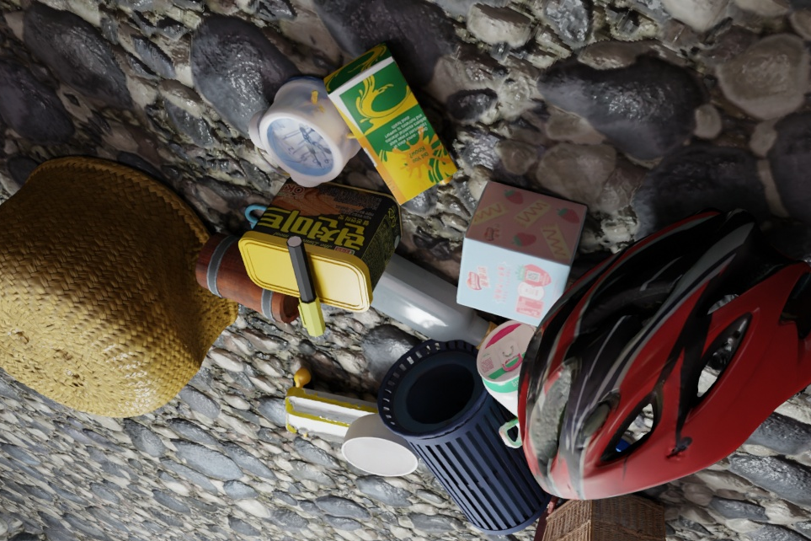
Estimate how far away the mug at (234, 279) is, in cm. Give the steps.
Edge pixels: (209, 239), (290, 323)
Actual size parallel to the image plane ≈ 13.5 cm
Size in the image = √((290 - 209)² + (323 - 239)²) = 117 px
Focal length ≈ 770 px
Depth = focal length · actual size / size in the image = 770 · 13.5 / 117 = 88.8 cm
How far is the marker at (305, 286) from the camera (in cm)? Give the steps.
Edge pixels: (292, 235), (316, 336)
Actual size parallel to the image plane ≈ 9.8 cm
Size in the image = √((316 - 292)² + (336 - 235)²) = 104 px
Depth = focal length · actual size / size in the image = 770 · 9.8 / 104 = 72.6 cm
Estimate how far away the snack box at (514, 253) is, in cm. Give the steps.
Edge pixels: (534, 192), (499, 315)
Actual size parallel to the image plane ≈ 11.7 cm
Size in the image = √((534 - 499)² + (315 - 192)²) = 128 px
Depth = focal length · actual size / size in the image = 770 · 11.7 / 128 = 70.4 cm
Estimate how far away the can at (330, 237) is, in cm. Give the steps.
Edge pixels: (245, 232), (386, 267)
Actual size parallel to the image plane ≈ 14.3 cm
Size in the image = √((386 - 245)² + (267 - 232)²) = 145 px
Depth = focal length · actual size / size in the image = 770 · 14.3 / 145 = 75.9 cm
